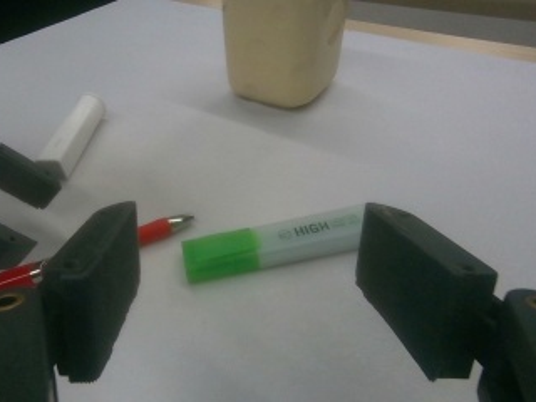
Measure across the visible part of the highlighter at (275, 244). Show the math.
Physical size ≈ 2.4 cm
Endpoints: (271, 222), (279, 265)
Size in pixels = √((279 - 271)² + (265 - 222)²) = 44 px
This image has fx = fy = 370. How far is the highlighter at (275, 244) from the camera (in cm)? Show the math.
Distance from the camera = focal length × physical size / size in pixels = 370 × 2.4 / 44 = 20.2 cm
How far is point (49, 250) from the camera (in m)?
0.223
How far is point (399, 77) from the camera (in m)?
0.347
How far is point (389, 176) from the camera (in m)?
0.247
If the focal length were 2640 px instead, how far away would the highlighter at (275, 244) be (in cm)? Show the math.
Distance from the camera = focal length × physical size / size in pixels = 2640 × 2.4 / 44 = 144.0 cm
